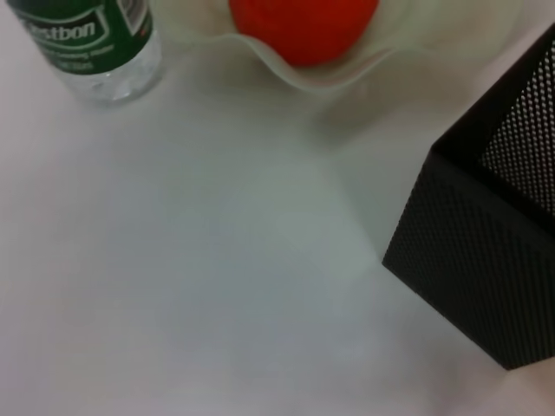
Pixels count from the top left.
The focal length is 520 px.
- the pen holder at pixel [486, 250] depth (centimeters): 17.1
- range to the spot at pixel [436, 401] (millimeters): 228
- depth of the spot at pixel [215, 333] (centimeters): 24.3
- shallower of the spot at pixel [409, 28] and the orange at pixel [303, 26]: orange at pixel [303, 26]
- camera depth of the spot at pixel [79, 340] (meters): 0.244
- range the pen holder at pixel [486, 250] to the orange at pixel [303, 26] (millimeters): 145
